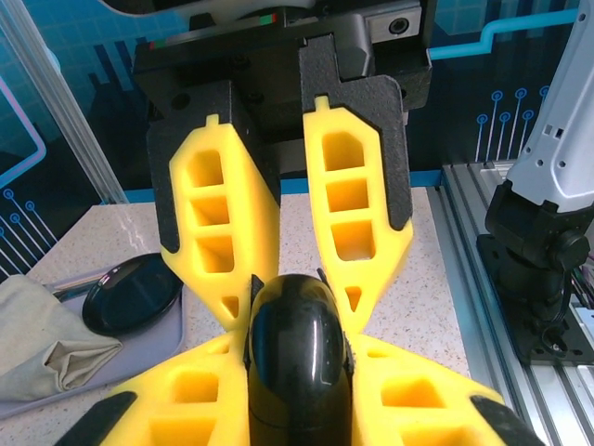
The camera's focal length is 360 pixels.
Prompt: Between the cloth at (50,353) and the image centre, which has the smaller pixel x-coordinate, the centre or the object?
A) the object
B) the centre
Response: A

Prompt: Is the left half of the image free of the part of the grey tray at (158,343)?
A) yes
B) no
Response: B

